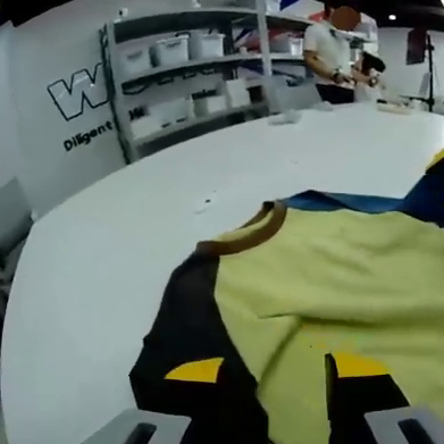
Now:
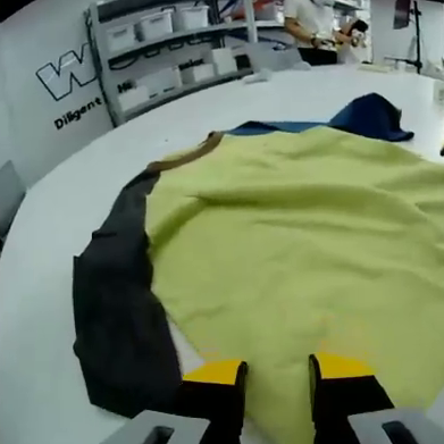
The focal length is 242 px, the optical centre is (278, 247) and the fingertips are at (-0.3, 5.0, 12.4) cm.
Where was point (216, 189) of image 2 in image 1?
[315, 305]
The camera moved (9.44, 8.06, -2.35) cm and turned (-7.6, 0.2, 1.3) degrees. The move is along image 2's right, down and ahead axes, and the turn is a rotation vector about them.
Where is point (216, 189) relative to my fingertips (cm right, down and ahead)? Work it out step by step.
In image 1: (315, 305)
Lens distortion: small
Without the rotation = (315, 305) rotated by (7.6, -0.2, -1.3) degrees = (314, 271)
Shift in x = 314 − 216 = 98 px
Pixels from centre = 314 − 278 = 36 px
Depth = (focal length × move right − pixels from centre × move ahead) / shift = (242 × 9.44 − 36 × (-2.35)) / 98 = (2284.48 − (-84.6)) / 98 = 2369.08 / 98 = 24.2 cm
Right of the camera ≈ -6.4 cm
Down from the camera ≈ -6.1 cm
Offset = (right, down, depth) − fingertips = (-6.4, -6.1, 24.2) − (-0.3, 5.0, 12.4) = (-6.1, -11.1, 11.8) cm
Would the fingertips close on that exact spot? no
